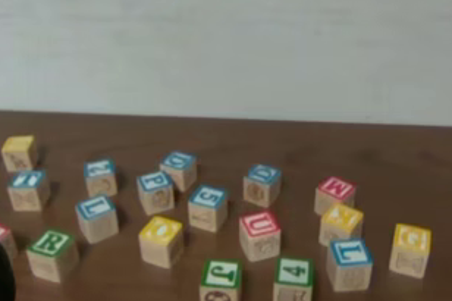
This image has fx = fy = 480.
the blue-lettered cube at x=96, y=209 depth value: 0.454 meters
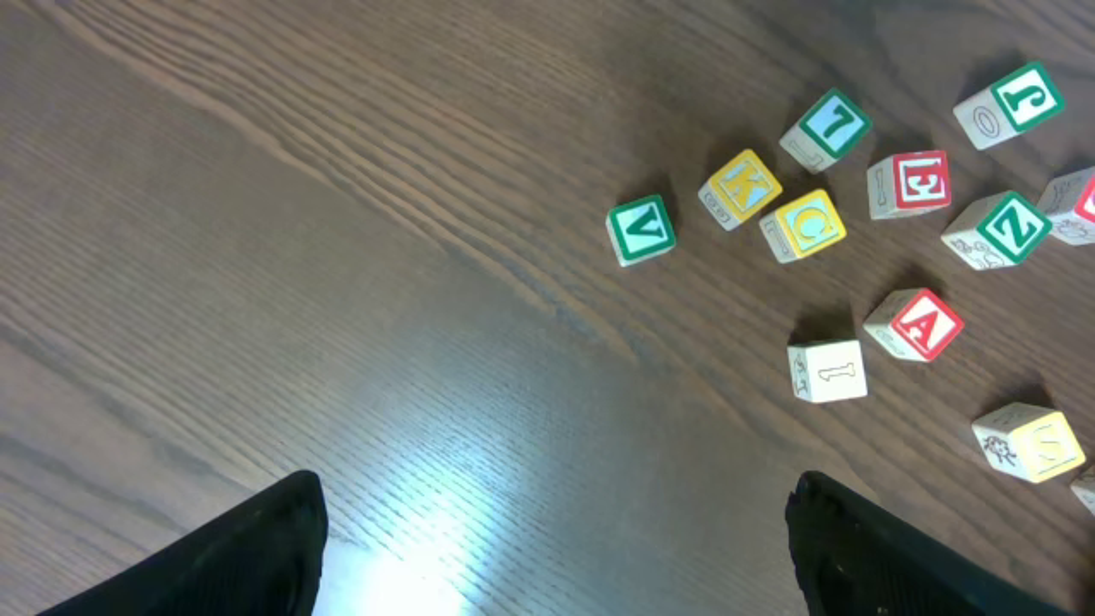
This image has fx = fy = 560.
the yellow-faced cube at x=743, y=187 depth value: 0.302 meters
